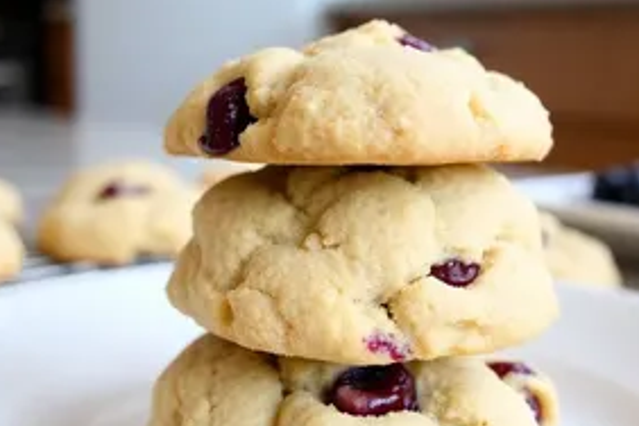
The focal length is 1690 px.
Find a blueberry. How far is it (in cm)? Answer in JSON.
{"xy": [372, 390], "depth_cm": 26.8}
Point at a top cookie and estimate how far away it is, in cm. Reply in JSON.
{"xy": [361, 107], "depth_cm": 25.5}
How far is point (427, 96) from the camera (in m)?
0.256
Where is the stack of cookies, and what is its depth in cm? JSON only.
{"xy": [361, 322], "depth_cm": 25.9}
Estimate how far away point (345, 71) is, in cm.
26.1
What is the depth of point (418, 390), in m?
0.274
